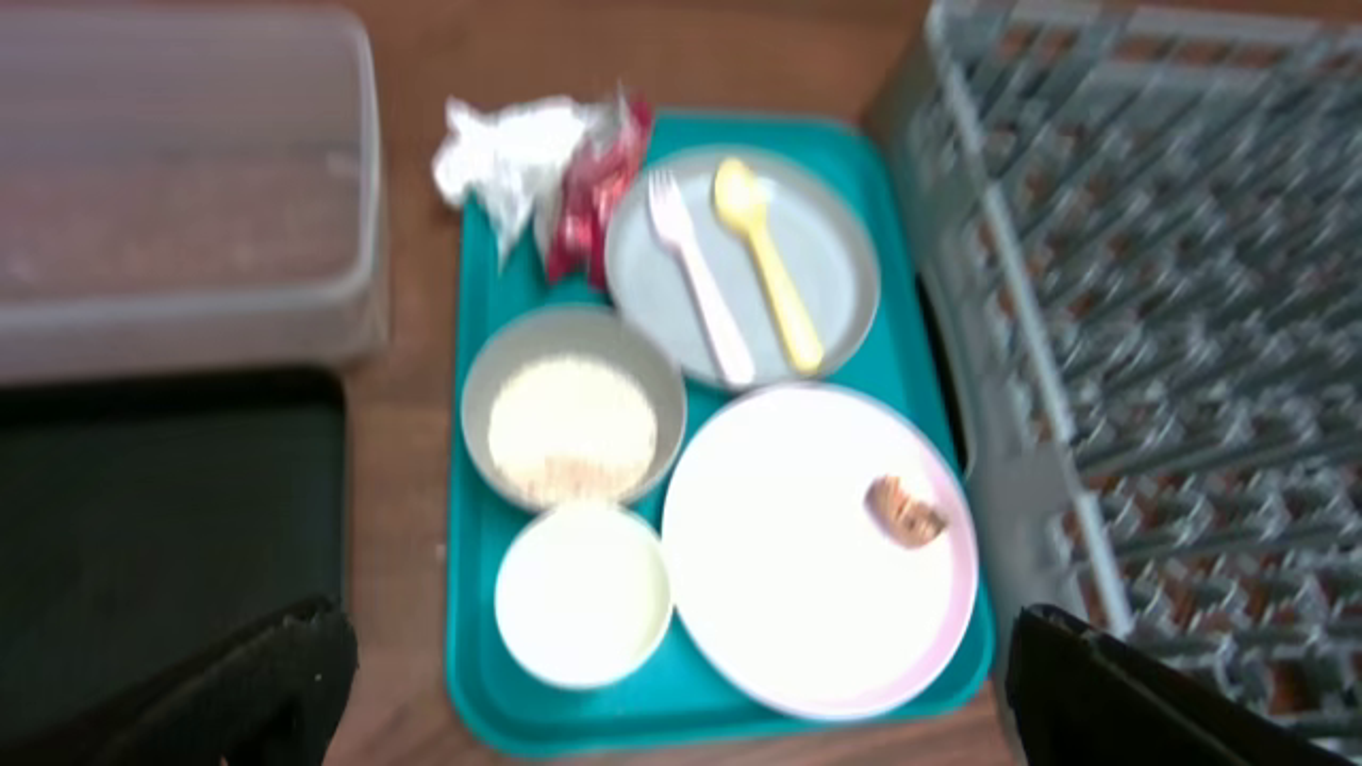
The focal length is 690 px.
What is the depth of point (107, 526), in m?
0.358
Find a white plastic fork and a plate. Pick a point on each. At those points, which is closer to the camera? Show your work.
White plastic fork: at (669, 213), depth ≈ 47.9 cm
Plate: at (824, 613), depth ≈ 39.3 cm
Depths: 39.3 < 47.9
Closer: plate
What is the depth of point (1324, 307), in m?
0.516
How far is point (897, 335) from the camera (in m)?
0.479
